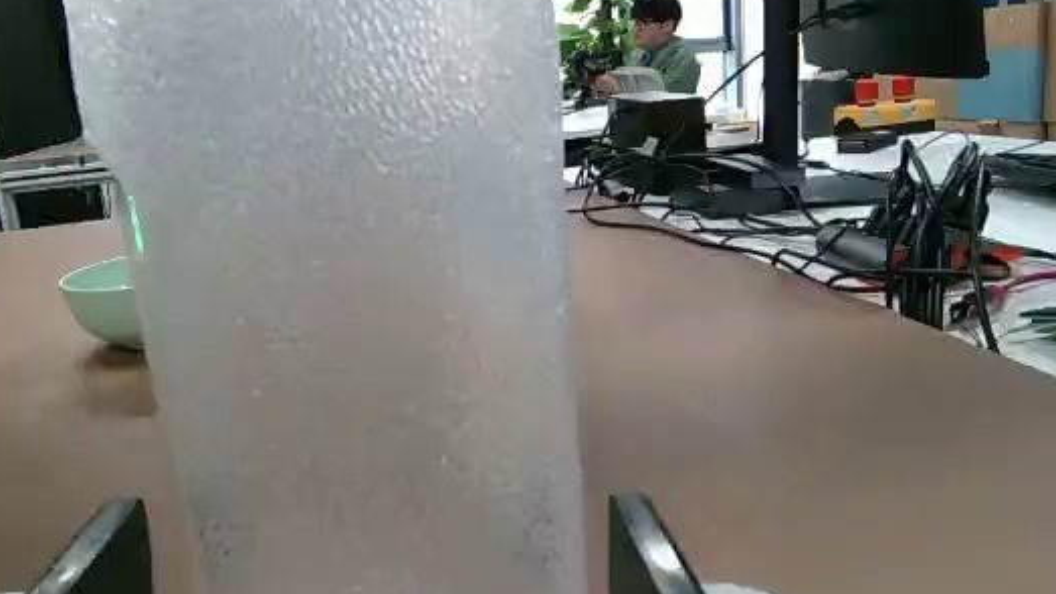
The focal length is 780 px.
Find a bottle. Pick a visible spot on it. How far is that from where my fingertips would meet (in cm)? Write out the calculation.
Where the fingertips would meet: pixel (385, 505), depth: about 15.6 cm
Bottle: pixel (348, 251), depth: about 12.1 cm
Forward = object depth - fingertip depth = 12.1 - 15.6 = -3.5 cm
Right of the fingertips: about -0.4 cm
Down from the fingertips: about -5.2 cm
Straight-line distance = sqrt(forward^2 + right^2 + down^2) = sqrt((-3.5)^2 + (-0.4)^2 + (-5.2)^2) = 6.3 cm
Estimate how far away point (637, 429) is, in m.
0.400
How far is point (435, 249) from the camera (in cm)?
12.3
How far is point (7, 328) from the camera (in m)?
0.700
